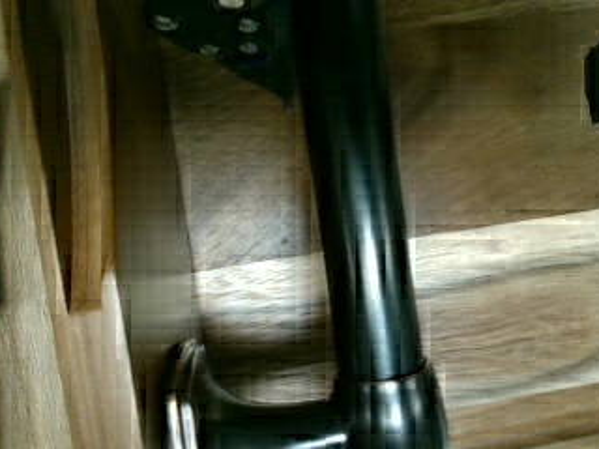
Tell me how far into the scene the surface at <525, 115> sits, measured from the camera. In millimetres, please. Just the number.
204
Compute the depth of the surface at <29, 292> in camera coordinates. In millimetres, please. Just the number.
197
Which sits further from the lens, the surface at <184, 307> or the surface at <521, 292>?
surface at <521, 292>
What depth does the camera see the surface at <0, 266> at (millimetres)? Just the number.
196
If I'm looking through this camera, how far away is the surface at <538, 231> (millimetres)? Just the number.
207
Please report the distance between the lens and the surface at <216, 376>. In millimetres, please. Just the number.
203
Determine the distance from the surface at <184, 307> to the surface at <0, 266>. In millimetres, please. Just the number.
66
